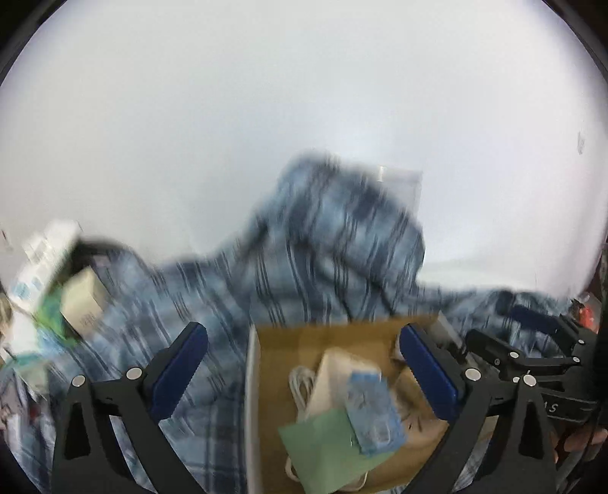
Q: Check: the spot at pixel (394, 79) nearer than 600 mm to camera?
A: Yes.
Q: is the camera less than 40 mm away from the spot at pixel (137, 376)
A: No.
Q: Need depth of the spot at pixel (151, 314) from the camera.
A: Somewhere near 207 mm.
